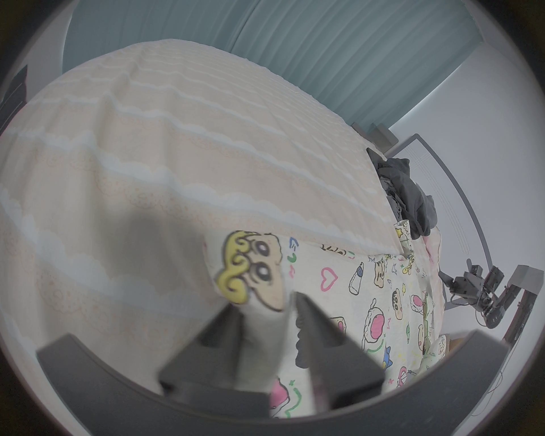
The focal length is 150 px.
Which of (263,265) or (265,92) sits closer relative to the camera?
(263,265)

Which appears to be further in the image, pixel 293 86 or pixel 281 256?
pixel 293 86

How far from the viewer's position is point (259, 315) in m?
0.07

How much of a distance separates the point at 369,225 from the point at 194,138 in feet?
0.93

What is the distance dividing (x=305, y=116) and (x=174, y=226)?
43.3 cm

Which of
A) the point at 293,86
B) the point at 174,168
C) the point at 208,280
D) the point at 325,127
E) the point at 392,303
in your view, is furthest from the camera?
the point at 293,86

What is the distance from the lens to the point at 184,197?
9.3cm

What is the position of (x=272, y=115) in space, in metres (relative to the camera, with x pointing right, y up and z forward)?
(0.002, 0.189, 0.239)

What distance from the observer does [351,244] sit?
16.8 centimetres

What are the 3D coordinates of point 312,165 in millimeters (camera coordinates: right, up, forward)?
(62, 80, 215)

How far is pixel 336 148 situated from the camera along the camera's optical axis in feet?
1.13

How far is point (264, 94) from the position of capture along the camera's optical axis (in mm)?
298

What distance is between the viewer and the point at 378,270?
0.17 meters

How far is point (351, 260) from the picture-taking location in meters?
0.15

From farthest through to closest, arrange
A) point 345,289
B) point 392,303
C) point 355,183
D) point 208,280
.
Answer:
point 355,183 → point 392,303 → point 345,289 → point 208,280

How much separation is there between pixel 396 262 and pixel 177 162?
36.5cm

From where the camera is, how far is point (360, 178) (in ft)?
1.08

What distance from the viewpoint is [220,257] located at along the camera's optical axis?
0.251 ft

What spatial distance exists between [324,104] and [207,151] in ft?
4.67

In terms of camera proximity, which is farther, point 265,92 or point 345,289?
point 265,92

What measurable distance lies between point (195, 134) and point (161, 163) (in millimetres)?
53

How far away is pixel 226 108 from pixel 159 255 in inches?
8.25

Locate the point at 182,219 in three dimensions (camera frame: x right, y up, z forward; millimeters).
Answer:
(-57, -1, 85)
